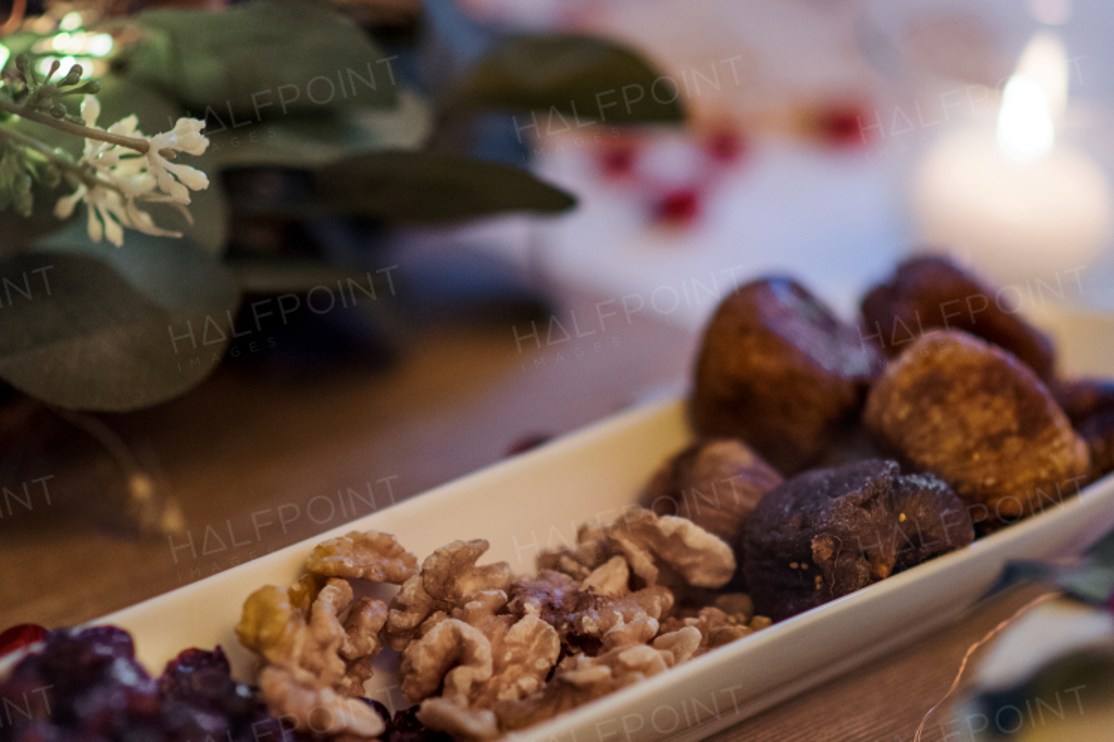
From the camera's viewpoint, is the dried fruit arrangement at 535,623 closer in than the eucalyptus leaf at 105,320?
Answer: yes
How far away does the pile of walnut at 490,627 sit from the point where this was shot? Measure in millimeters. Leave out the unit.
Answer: 358
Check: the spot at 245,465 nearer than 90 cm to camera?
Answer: yes
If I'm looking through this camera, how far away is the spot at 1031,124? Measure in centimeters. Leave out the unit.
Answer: 55.9
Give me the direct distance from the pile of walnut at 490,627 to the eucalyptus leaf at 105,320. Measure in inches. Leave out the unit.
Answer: 4.8
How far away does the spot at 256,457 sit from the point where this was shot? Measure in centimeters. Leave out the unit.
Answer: 45.8
